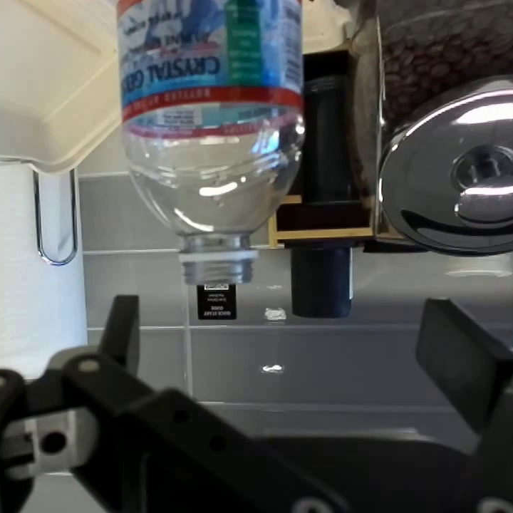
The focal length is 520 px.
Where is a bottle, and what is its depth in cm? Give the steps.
Location: (210, 149)
Edges: (122, 143), (303, 139)
Apparent size = √((303 - 122)² + (143 - 139)²) = 181 px
Physical size ≈ 6.1 cm
Distance = focal length · physical size / apparent size = 520 · 6.1 / 181 = 17.5 cm
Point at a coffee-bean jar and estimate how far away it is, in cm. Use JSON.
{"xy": [496, 170], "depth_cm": 31.9}
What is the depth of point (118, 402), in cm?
9.9
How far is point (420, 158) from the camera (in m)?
0.33
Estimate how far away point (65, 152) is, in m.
0.50
